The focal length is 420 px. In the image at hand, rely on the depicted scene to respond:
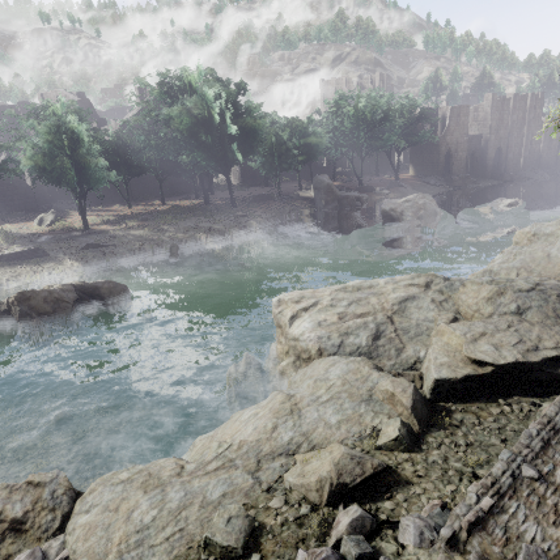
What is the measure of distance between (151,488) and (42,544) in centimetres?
206

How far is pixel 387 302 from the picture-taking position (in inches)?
544

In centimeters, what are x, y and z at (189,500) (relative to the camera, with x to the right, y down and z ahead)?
(-161, 395, 766)

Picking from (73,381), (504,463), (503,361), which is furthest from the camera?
(73,381)

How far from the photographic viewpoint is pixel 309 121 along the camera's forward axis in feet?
154

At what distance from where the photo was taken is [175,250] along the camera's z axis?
30.1 metres

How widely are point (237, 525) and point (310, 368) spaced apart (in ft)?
18.6

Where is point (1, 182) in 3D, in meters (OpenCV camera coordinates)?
(-25.84, -9.15, 40.53)

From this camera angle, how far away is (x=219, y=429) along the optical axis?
1033 centimetres

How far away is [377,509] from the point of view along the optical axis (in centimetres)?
686

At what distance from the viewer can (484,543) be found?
5.55 metres

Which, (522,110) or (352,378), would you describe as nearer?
(352,378)

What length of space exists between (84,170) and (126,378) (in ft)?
65.2

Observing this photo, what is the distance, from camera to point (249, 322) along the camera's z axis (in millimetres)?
20981

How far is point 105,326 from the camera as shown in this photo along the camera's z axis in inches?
832

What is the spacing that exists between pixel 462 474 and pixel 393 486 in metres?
1.30

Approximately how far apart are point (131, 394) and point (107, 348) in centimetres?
442

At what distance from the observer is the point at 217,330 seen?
20.3 m

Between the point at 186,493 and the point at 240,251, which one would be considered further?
the point at 240,251

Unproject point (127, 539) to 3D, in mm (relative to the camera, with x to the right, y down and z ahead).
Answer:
(-2491, 4277, 7100)

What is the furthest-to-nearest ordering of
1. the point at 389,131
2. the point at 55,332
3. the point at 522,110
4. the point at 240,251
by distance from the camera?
the point at 522,110 > the point at 389,131 > the point at 240,251 > the point at 55,332

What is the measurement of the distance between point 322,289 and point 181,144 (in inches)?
1158

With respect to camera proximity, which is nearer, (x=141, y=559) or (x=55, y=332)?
(x=141, y=559)
